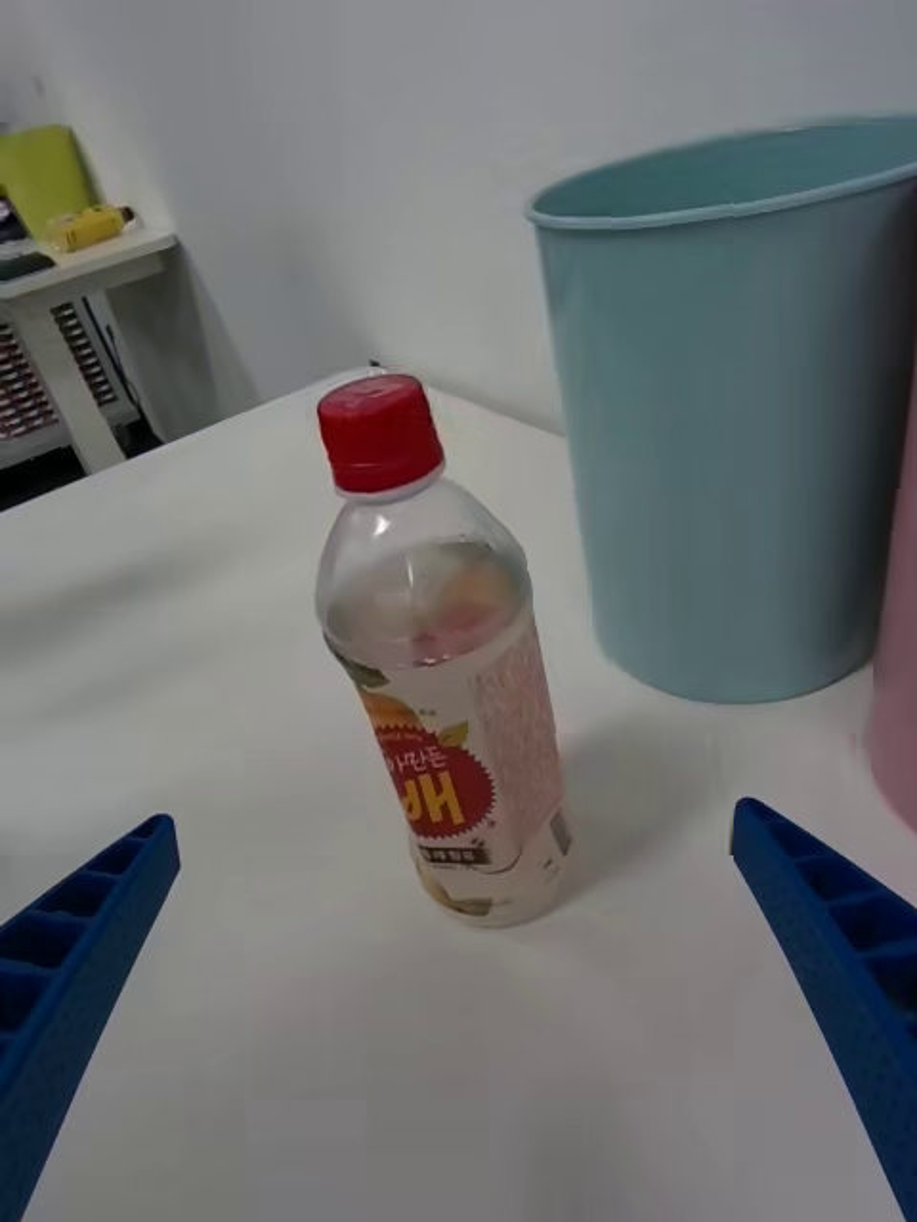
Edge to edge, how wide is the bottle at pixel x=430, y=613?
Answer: 6cm
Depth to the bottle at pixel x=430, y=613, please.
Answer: 21cm
